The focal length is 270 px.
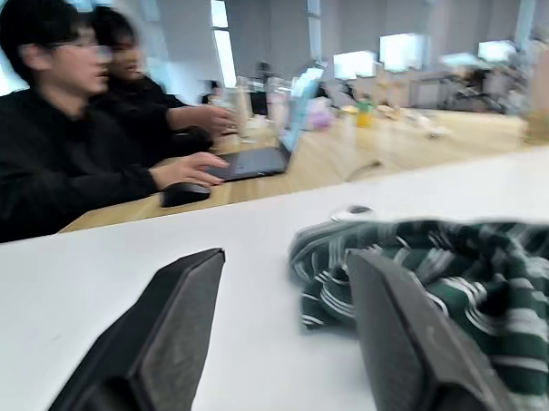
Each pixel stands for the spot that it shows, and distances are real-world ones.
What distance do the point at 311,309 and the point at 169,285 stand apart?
0.142 m

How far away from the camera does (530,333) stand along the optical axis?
4.42 inches

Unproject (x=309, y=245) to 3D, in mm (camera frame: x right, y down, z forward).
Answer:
(31, 35, 233)

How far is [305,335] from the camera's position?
182 mm

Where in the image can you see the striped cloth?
(433,264)

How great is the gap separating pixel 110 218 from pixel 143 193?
0.096m

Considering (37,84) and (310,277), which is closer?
(310,277)

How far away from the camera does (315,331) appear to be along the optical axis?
184 mm

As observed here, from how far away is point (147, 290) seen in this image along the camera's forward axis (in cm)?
6.6

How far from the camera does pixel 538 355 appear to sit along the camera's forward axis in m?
0.108

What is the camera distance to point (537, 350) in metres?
0.108

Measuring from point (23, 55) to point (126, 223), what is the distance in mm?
539

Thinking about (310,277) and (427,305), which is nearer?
(427,305)

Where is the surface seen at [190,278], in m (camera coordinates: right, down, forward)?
(-0.022, 0.019, 0.070)

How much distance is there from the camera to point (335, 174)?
51.0 cm

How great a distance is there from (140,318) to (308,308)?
149 mm

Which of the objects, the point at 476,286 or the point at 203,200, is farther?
the point at 203,200

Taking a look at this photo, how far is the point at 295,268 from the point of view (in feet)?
0.779
